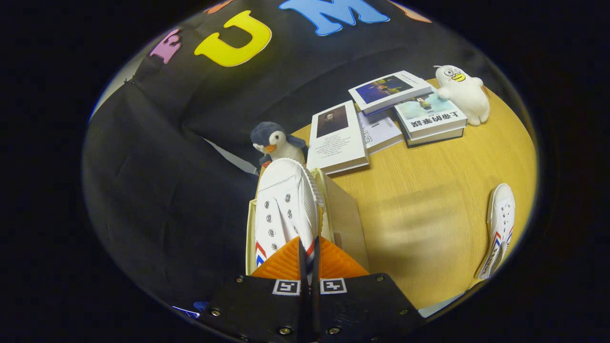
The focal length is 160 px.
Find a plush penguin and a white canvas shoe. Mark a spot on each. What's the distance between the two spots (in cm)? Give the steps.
Plush penguin: at (278, 144), depth ≈ 42.3 cm
White canvas shoe: at (282, 220), depth ≈ 14.9 cm
Gap in the image plane ≈ 16.7 cm
Depth gap = 42.3 - 14.9 = 27.4 cm
Straight-line distance = √(gap in the image plane² + depth gap²) = √(16.7² + 27.4²) = 32.1 cm
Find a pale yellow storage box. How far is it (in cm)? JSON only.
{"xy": [341, 225], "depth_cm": 22.7}
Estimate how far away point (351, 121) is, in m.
0.42
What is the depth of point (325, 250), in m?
0.11
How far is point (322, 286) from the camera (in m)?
0.07
